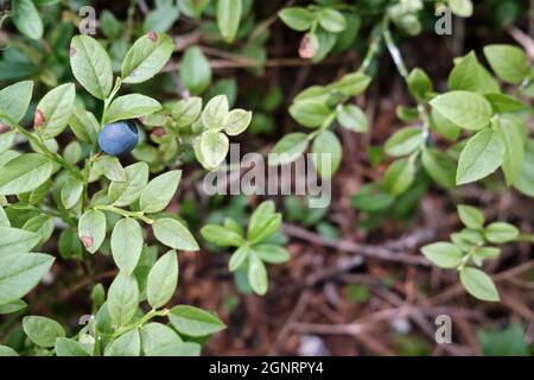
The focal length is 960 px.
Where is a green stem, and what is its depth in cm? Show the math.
Location: (125, 213)
Edge pixels: (94, 206), (153, 220)
Size in the image = √((153 - 94)² + (220 - 206)²) = 61 px
Real size ≈ 1.2 cm
Depth = focal length · real size / size in the image = 960 · 1.2 / 61 = 18.9 cm
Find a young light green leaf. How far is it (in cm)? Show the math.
Location: (91, 65)
Edge pixels: (78, 36), (105, 97)
Size in the image = √((105 - 78)² + (97 - 36)²) = 67 px
Real size ≈ 1.3 cm
Depth = focal length · real size / size in the image = 960 · 1.3 / 67 = 18.6 cm
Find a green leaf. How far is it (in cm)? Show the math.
Location: (513, 146)
Edge pixels: (512, 115), (513, 183)
Size in the image = √((513 - 512)² + (183 - 115)²) = 68 px
Real size ≈ 1.4 cm
Depth = focal length · real size / size in the image = 960 · 1.4 / 68 = 19.8 cm
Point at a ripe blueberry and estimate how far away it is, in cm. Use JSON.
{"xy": [119, 137], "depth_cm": 18.5}
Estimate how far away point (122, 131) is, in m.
0.18
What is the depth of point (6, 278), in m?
0.17
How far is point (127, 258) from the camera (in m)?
0.18
